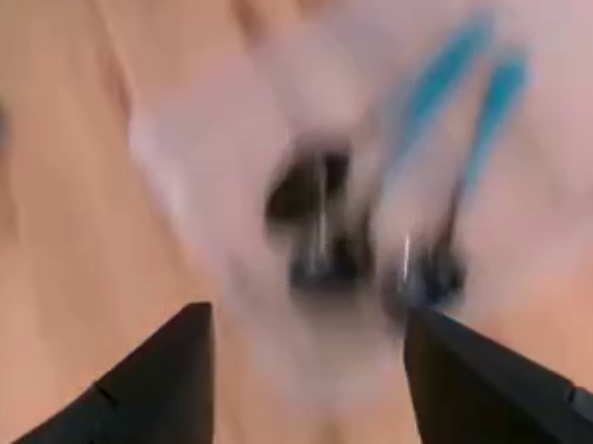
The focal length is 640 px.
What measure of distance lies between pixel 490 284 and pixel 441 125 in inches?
4.12

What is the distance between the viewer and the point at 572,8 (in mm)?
422

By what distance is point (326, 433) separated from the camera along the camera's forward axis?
12.79 inches

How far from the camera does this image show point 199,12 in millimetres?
465

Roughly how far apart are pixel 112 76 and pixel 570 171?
0.306 metres

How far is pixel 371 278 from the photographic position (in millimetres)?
352

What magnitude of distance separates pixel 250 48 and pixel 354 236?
0.539ft

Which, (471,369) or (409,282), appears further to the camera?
(409,282)

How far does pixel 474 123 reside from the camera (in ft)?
1.289

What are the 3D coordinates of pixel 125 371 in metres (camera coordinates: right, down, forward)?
(-0.021, 0.018, 0.077)

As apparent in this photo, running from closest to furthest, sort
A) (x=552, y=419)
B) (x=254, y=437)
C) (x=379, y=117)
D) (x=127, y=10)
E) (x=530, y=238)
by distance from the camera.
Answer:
1. (x=552, y=419)
2. (x=254, y=437)
3. (x=530, y=238)
4. (x=379, y=117)
5. (x=127, y=10)

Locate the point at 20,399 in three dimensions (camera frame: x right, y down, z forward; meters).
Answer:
(-0.154, 0.099, 0.352)

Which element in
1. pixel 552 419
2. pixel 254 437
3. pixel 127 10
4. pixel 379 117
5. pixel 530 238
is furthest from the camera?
pixel 127 10

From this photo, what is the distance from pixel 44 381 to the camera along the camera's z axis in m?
0.355

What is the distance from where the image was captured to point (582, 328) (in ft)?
1.089

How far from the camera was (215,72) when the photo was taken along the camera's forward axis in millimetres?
438

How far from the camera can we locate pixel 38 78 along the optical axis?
0.457 meters

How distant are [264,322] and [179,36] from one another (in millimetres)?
225

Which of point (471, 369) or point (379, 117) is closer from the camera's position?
point (471, 369)

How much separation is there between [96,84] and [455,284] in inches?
11.07

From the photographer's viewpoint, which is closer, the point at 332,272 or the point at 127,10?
the point at 332,272

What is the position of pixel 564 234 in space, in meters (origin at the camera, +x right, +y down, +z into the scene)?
(0.145, 0.007, 0.355)

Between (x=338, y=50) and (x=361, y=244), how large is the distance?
14.7cm
